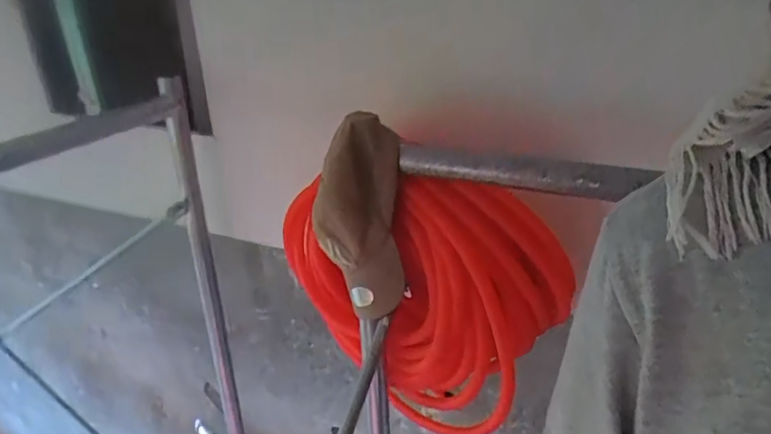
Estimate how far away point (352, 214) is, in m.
0.75
